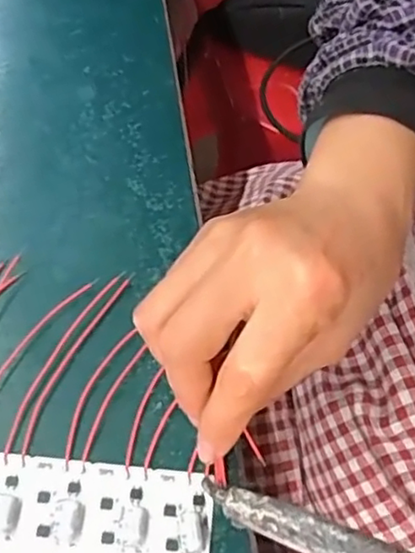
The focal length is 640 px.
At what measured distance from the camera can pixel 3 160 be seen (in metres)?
0.344

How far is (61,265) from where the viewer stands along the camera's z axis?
0.318 metres

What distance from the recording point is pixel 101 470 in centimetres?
27.7

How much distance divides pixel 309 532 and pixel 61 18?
328 mm

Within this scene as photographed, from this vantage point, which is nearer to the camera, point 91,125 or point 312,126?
point 312,126

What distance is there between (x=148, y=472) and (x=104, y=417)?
30 mm

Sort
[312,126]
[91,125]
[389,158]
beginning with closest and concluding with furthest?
[389,158] < [312,126] < [91,125]

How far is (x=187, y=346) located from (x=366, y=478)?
0.415 ft

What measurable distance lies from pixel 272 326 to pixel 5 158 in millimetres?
190

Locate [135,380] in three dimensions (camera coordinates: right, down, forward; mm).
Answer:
(-32, 45, 294)

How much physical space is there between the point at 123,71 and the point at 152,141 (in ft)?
0.184

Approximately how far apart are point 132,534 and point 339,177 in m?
0.171

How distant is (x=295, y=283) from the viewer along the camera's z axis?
0.755 ft

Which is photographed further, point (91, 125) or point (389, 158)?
point (91, 125)

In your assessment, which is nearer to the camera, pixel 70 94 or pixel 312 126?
pixel 312 126

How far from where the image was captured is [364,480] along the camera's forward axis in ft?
1.027

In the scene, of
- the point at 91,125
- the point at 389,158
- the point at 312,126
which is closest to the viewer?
the point at 389,158

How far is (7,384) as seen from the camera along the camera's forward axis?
0.293 m

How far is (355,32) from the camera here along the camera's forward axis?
33.0cm

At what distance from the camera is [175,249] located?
32.3 cm

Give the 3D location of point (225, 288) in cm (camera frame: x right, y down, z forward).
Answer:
(0.7, 0.3, 24.2)

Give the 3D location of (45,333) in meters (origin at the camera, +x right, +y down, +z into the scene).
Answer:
(-0.075, 0.025, 0.302)

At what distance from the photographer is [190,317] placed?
0.794ft
